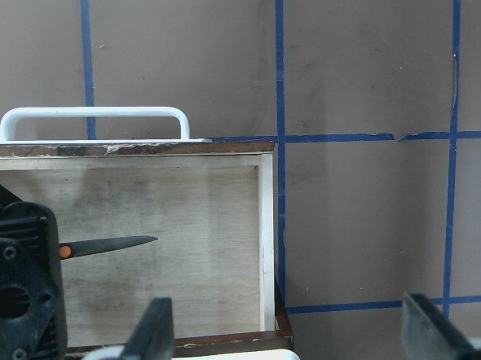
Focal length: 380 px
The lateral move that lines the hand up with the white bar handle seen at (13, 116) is 23 cm left.
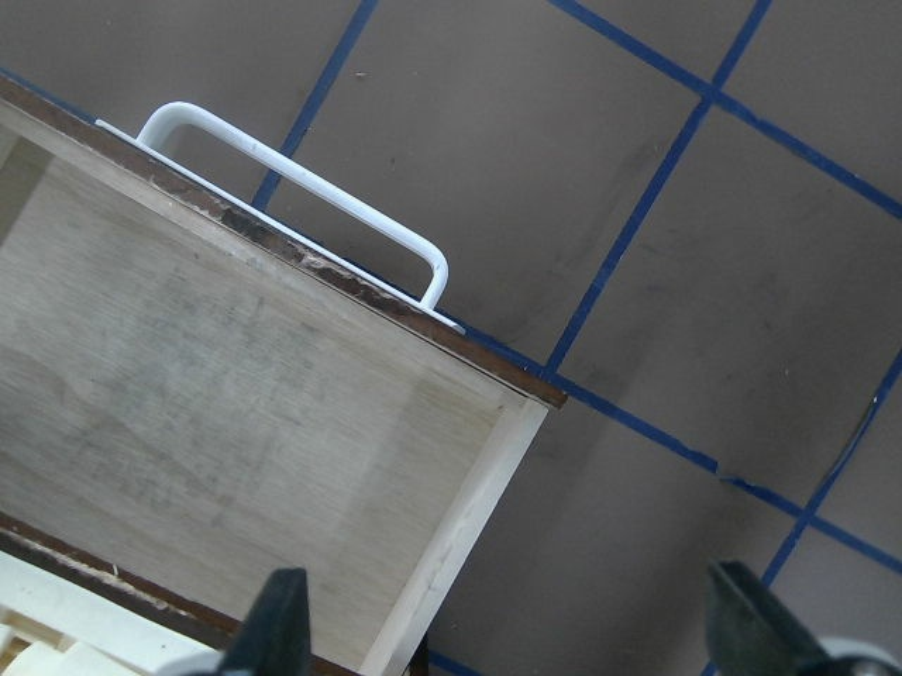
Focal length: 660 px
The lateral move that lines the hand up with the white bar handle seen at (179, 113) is 14 cm left.
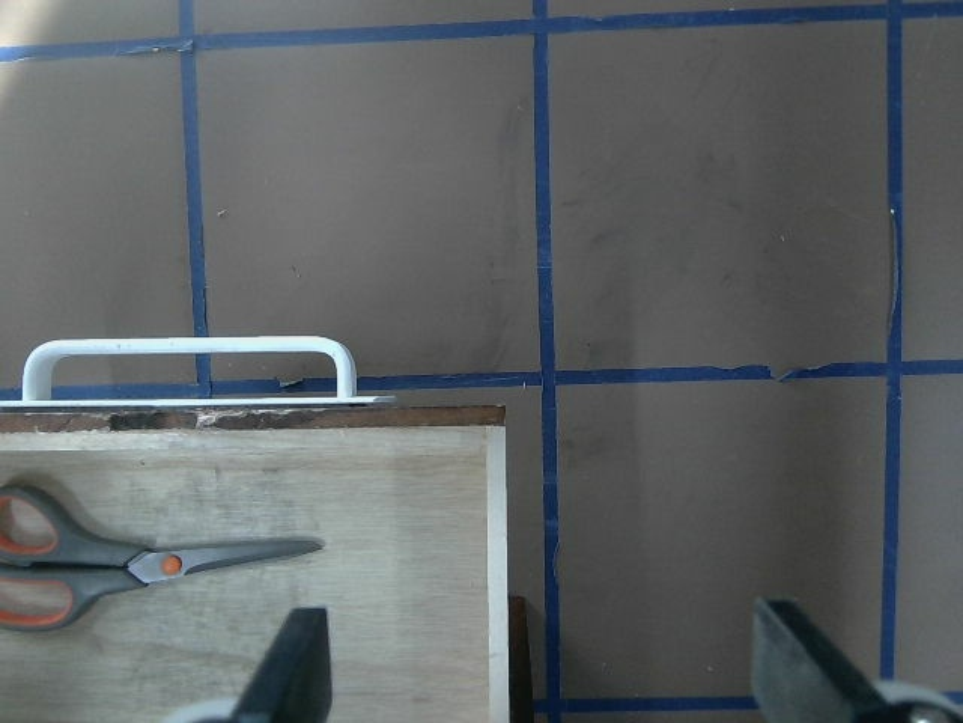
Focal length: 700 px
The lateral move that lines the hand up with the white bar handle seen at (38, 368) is 23 cm left.
